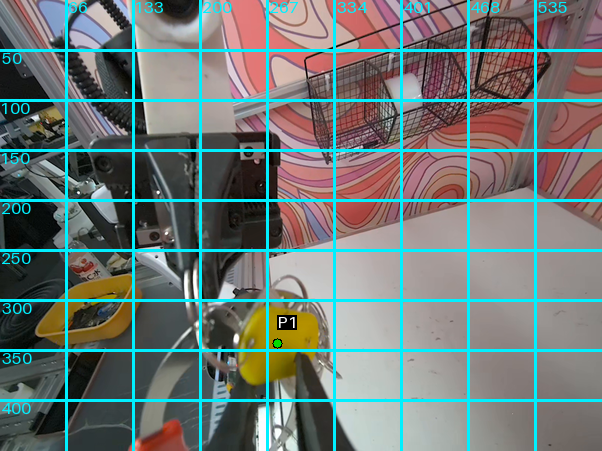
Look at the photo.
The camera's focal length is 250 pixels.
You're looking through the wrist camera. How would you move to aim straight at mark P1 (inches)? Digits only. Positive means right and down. +0.1, -0.6
